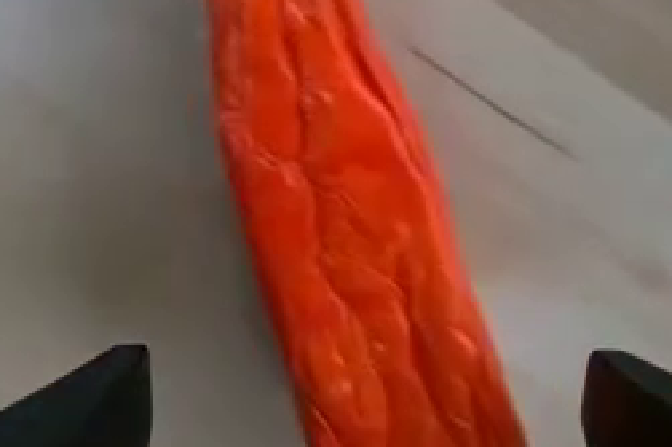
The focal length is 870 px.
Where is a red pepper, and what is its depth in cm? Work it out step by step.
Position in the image: (341, 210)
Edge pixels: (229, 178), (415, 118)
Span in the image = √((415 − 229)² + (178 − 118)²) = 195 px
Actual span ≈ 2.3 cm
Distance = focal length × actual span / span in the image = 870 × 2.3 / 195 = 10.3 cm
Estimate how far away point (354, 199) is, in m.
0.10
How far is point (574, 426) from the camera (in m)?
0.14
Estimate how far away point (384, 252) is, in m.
0.10
